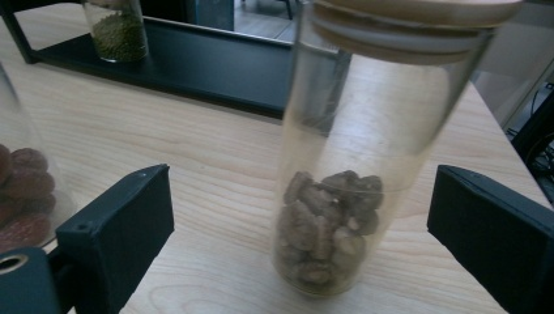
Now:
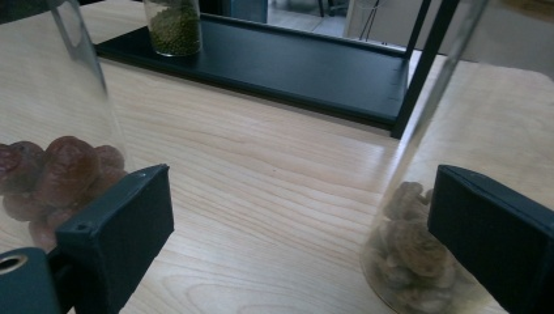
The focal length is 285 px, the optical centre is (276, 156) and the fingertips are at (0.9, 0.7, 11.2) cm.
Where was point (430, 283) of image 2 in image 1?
[310, 256]
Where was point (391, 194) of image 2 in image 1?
[287, 183]
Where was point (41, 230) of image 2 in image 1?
out of view
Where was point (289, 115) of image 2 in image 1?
[225, 117]
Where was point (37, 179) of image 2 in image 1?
out of view
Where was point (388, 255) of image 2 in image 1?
[280, 235]
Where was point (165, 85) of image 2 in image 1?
[107, 90]
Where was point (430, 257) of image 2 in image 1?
[300, 232]
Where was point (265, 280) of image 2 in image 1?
[179, 264]
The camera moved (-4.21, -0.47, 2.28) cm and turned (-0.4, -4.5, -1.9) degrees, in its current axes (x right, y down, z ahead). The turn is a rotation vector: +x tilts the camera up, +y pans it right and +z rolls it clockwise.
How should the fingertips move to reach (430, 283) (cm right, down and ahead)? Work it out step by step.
Same point in image 1: (310, 256)
Lens distortion: small
With the camera's turn undone = (310, 256) rotated by (0.4, 4.5, 1.9) degrees = (329, 256)
Shift in x = 329 − 430 = -101 px
Pixels from centre = 329 − 276 = 53 px
Depth = (focal length × move right − pixels from centre × move ahead) / shift = (285 × (-4.21) − 53 × 2.28) / (-101) = (-1199.85 − 120.84) / (-101) = -1320.69 / (-101) = 13.1 cm
Right of the camera = (x − centre x) × depth / focal length = (430 − 276) × 13.1 / 285 = 7.1 cm
Down from the camera = (y − centre y) × depth / focal length = (283 − 156) × 13.1 / 285 = 5.8 cm
Offset = (right, down, depth) − fingertips = (7.1, 5.8, 13.1) − (0.9, 0.7, 11.2) = (6.2, 5.1, 1.9) cm
Between the fingers? no
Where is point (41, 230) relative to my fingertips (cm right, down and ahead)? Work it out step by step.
Same point in image 1: out of view, so can't triangulate
Depth ≈ 13.5 cm
Right of the camera ≈ -11.3 cm
Down from the camera ≈ 3.6 cm
Offset = (right, down, depth) − fingertips = (-11.3, 3.6, 13.5) − (0.9, 0.7, 11.2) = (-12.2, 2.9, 2.3) cm
Between the fingers? no
